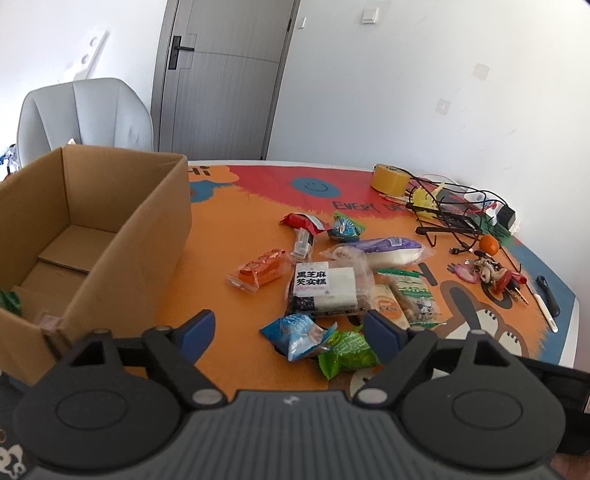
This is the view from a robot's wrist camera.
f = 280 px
* **point (267,69) vs point (366,54) farther:** point (267,69)
* **point (442,428) vs point (287,29) farther:** point (287,29)
* **point (509,266) vs point (277,58) farther:** point (277,58)
